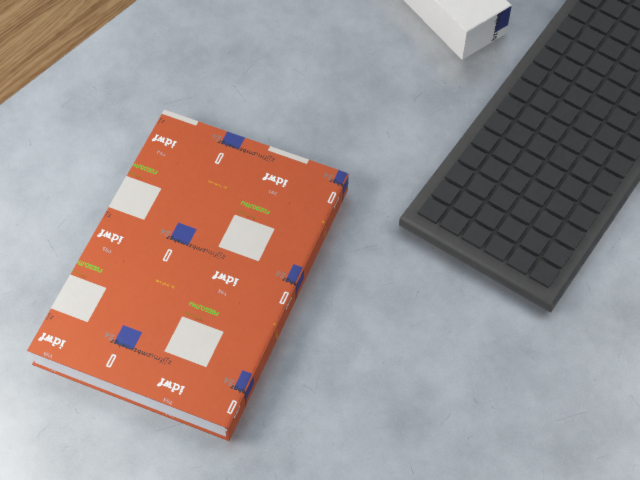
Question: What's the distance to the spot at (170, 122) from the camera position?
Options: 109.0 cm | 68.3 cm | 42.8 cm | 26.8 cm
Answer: 109.0 cm

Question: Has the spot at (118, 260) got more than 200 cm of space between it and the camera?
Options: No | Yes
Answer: No

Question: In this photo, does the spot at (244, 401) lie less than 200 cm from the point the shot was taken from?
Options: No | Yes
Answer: Yes

